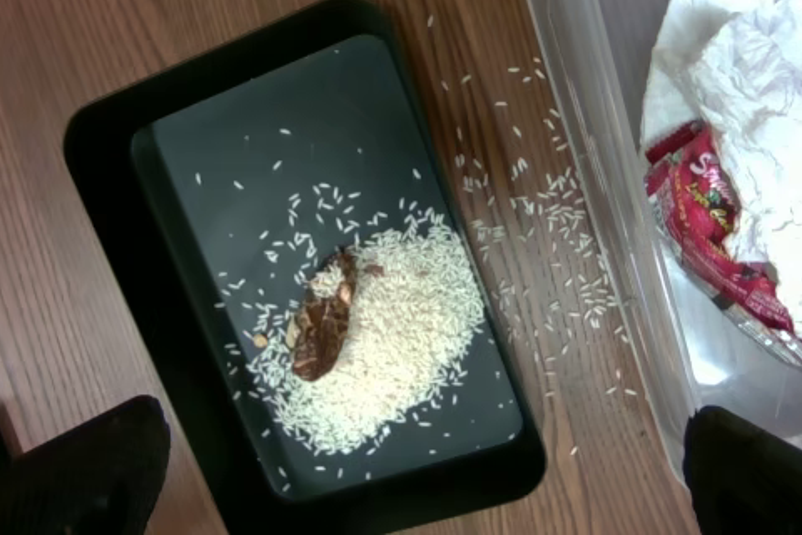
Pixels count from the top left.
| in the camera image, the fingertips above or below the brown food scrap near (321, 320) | below |
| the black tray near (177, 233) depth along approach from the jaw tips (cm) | 21.7 |
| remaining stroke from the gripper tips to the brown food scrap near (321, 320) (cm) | 17.5 |
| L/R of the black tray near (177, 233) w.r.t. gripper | left |
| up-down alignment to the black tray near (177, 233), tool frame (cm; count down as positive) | 6.7 |
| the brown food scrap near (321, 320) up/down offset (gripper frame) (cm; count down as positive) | 9.9 |
